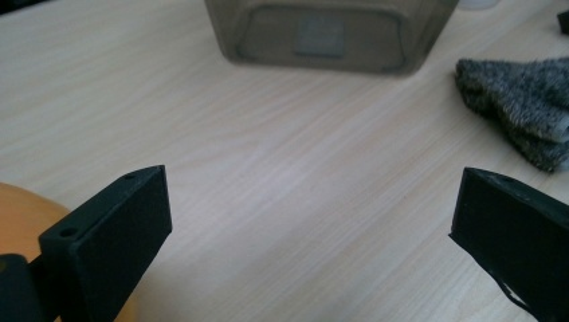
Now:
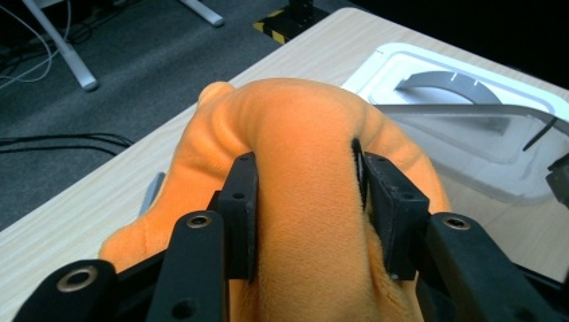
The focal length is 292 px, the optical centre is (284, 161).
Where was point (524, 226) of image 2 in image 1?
[465, 19]
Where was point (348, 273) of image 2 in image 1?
out of view
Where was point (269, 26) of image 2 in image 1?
out of view
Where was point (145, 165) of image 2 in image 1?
out of view
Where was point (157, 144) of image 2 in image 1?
out of view
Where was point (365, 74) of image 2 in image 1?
out of view
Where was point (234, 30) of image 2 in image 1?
out of view
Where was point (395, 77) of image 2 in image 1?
out of view
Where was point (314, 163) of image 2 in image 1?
out of view
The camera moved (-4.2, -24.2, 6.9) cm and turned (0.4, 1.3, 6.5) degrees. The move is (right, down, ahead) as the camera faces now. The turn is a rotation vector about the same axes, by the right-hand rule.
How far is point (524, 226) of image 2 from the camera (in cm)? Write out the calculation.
Match in image 1: (465, 19)
Lens distortion: small
With the camera's turn undone = (465, 19) rotated by (-0.4, -1.3, -6.5) degrees = (439, 4)
Parallax in y = 4 − 226 = -222 px
Pixels from centre = 4 − 161 = -157 px
Depth = (focal length × move down − pixels from centre × move ahead) ÷ parallax = (292 × (-24.2) − (-157) × 6.9) ÷ (-222) = (-7066.4 − (-1083.3)) ÷ (-222) = -5983.1 ÷ (-222) = 27.0 cm
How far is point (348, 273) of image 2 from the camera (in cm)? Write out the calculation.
Match in image 1: out of view, so can't triangulate
Depth ≈ 7.5 cm
